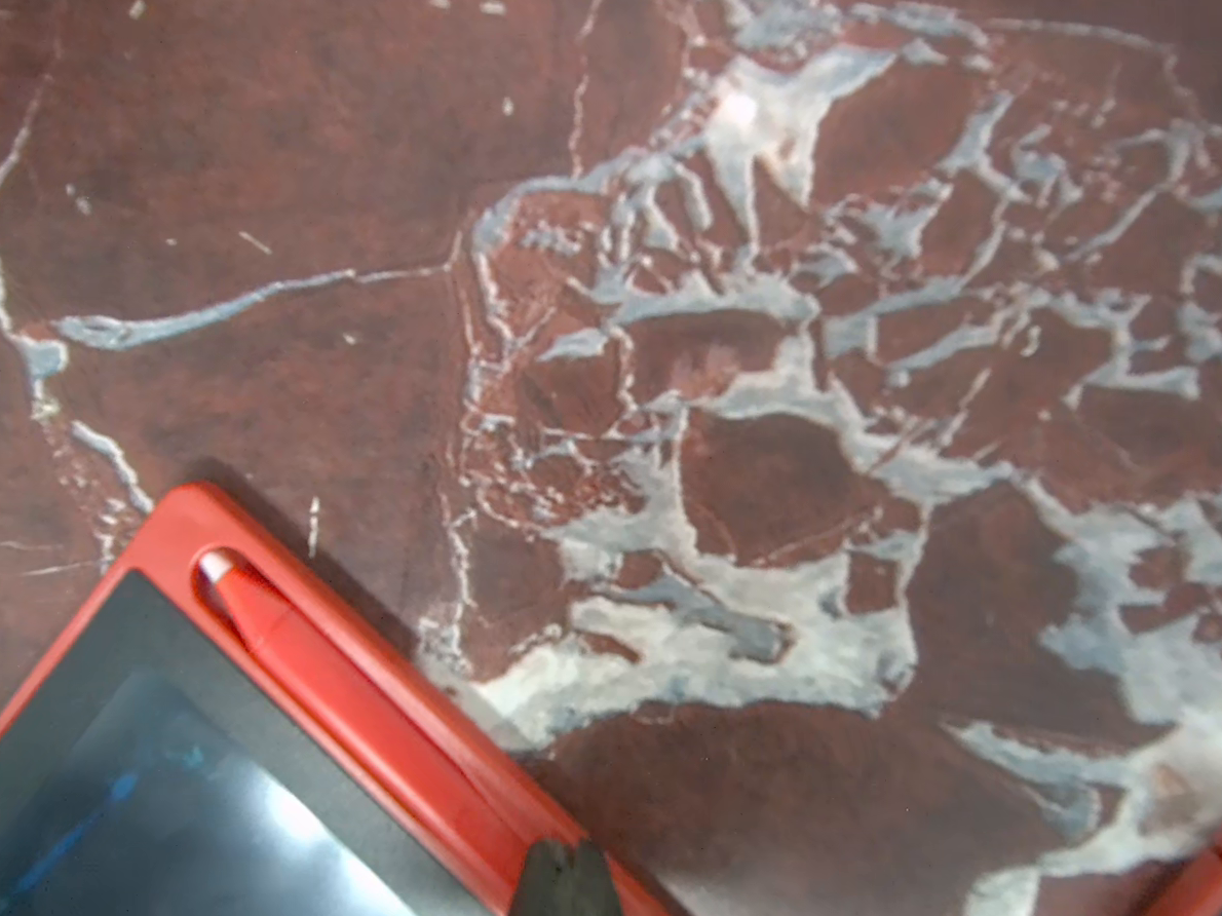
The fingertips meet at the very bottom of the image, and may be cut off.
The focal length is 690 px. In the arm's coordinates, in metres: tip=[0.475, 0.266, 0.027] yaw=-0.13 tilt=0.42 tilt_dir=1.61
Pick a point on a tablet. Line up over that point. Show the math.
Tablet: pixel (189, 899)
Where the gripper would land: (567, 840)
Offset right in the image ≈ -0.058 m
Offset up in the image ≈ -0.011 m
Image right, in the arm's axes = (cos(yaw), sin(yaw)) = (cos(-0.13), sin(-0.13)) = (0.992, -0.130)
Image up, in the arm's axes = (-sin(yaw), cos(yaw)) = (0.130, 0.992)
Move = offset right × image right + offset up × image up = -0.058 × (0.992, -0.130) + (-0.011) × (0.130, 0.992) = (-0.059, -0.003) m
Goal = tip + move = (0.475, 0.266) + (-0.059, -0.003) = (0.416, 0.263) m
Length of the move = √((-0.059)² + (-0.003)²) = 0.059 m
Already lined up (within 0.02 m)? 0.059 ≥ 0.02, so no
